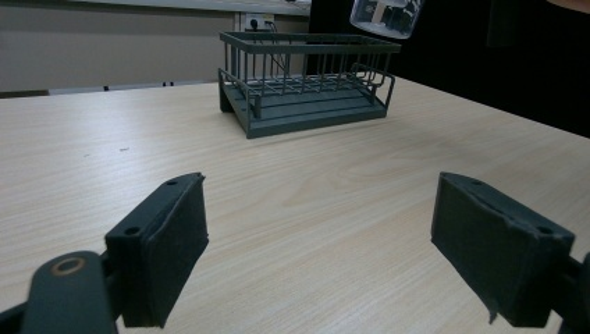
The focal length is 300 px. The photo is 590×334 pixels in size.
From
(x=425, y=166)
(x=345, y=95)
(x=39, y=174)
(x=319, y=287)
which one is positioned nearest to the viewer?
(x=319, y=287)

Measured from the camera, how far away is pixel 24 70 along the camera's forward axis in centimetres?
130.1

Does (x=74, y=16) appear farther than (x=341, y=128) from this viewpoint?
Yes

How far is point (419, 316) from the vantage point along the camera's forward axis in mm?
175

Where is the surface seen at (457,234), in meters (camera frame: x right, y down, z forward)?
(0.047, 0.020, 0.088)

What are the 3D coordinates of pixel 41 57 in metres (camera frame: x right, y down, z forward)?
(-1.111, -0.479, 1.310)

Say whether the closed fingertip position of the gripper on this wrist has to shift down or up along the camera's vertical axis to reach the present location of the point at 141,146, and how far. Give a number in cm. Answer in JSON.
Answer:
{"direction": "up", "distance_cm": 2.9}

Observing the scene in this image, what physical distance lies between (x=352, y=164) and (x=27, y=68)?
1625mm

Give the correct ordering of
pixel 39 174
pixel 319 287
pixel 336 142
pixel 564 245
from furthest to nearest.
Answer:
pixel 336 142 > pixel 39 174 > pixel 319 287 > pixel 564 245

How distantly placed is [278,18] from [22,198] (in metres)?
1.708

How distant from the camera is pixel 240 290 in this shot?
17.8 centimetres

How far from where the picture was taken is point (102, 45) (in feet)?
4.642

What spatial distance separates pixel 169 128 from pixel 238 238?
0.202m

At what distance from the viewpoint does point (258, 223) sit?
231 mm

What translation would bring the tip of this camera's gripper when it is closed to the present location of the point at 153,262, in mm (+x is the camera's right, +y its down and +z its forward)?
(-41, 14, -46)

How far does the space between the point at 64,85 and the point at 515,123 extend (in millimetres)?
1743

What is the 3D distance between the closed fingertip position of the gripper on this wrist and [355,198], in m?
0.166

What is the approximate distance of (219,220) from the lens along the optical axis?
0.228m

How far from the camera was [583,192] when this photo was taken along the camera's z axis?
12.75 inches

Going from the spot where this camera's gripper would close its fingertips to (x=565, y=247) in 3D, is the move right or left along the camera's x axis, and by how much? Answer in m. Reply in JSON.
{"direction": "right", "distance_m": 0.047}

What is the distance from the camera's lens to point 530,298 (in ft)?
0.220

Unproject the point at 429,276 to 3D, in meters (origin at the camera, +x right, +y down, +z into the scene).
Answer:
(0.090, 0.073, 0.202)

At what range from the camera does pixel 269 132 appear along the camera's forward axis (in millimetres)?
363

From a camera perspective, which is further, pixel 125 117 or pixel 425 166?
pixel 125 117

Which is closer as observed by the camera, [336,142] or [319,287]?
[319,287]

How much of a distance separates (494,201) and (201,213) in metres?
0.085

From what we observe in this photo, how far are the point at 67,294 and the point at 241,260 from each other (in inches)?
5.90
